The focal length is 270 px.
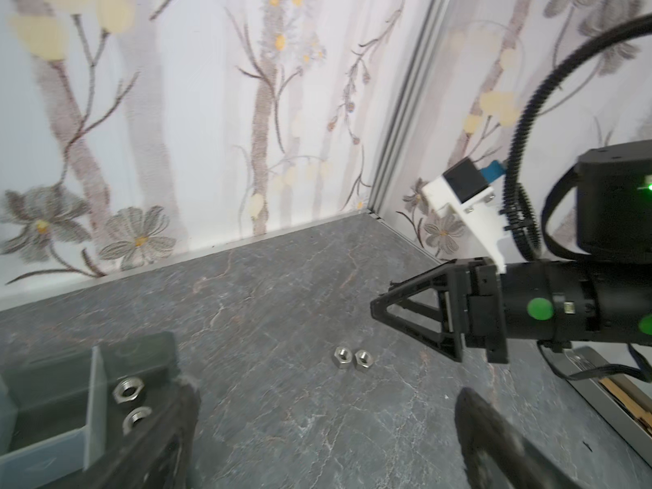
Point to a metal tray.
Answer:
(604, 381)

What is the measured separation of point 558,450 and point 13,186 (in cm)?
70.5

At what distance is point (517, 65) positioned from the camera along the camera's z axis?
20.42 inches

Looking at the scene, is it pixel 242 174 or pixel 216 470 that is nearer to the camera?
pixel 216 470

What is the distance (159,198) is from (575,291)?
48.2 cm

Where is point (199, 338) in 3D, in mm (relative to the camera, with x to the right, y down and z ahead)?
(-158, 109, 342)

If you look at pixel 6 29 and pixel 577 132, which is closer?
pixel 6 29

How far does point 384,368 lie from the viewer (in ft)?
1.227

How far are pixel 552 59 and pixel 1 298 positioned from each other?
35.22 inches

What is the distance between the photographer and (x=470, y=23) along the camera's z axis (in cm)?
55.8

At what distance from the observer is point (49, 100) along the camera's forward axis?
28.7 centimetres

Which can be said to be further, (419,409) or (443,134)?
(443,134)

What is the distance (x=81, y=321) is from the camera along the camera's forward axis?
323 millimetres

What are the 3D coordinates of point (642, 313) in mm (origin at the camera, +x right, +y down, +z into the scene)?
(187, 38, 163)

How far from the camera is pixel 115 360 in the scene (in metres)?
0.271

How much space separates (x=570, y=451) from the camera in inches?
13.66

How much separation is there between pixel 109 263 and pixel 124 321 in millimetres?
116

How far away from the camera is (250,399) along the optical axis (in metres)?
0.301
